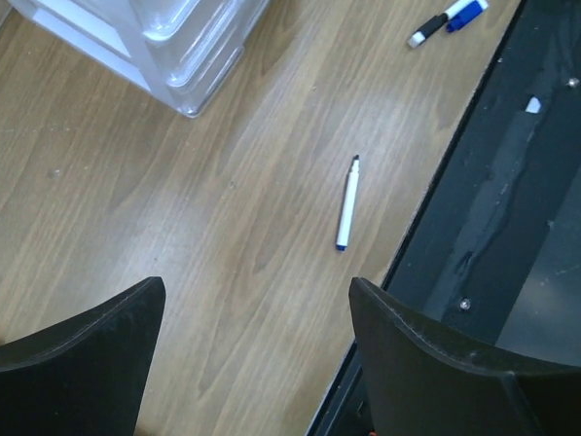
The blue cap at (460,18), when compared with the white pen at (352,179) in the photo, sits on the right.
Sliding the white pen at (352,179) over to the blue cap at (460,18) would move it in the image in this vertical direction: up.
